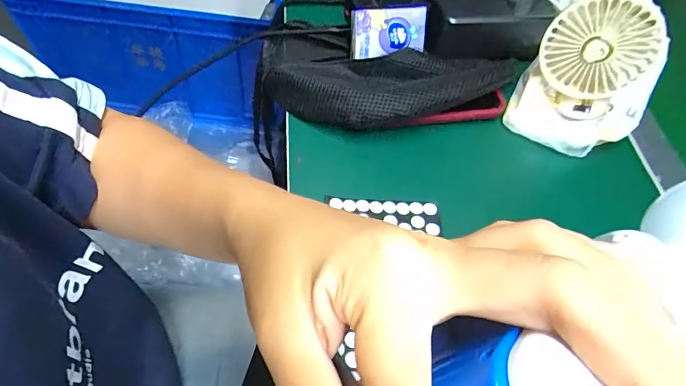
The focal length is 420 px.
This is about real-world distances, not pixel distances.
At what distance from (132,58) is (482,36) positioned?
704 mm

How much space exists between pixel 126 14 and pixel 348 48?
56.4 centimetres

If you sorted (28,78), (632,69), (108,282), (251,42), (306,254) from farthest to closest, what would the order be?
(251,42), (632,69), (108,282), (28,78), (306,254)

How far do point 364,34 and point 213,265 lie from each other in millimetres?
470

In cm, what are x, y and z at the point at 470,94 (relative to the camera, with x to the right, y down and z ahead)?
(12.4, -9.7, 43.2)

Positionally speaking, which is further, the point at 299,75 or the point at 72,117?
the point at 299,75

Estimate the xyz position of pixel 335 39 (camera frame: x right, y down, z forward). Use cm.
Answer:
(-1.0, -17.0, 47.9)

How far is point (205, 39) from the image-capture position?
80.0cm

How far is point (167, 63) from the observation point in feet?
2.80

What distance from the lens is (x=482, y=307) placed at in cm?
10.9

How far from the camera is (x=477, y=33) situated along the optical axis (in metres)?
0.48

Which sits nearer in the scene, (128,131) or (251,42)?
(128,131)

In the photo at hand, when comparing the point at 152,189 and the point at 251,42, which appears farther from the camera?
the point at 251,42

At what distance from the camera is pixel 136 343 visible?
34.7cm

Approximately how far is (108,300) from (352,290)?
27.7 centimetres

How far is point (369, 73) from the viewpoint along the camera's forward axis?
441 millimetres

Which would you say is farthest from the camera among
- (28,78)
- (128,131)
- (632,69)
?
(632,69)

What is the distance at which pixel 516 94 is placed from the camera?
1.541ft

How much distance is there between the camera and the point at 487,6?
0.48 metres

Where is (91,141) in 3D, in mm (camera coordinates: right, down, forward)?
(-162, -33, 261)

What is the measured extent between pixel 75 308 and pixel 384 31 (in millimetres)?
378

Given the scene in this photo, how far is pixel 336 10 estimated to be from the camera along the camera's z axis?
51.2 cm

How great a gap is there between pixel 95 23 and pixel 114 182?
0.74 meters
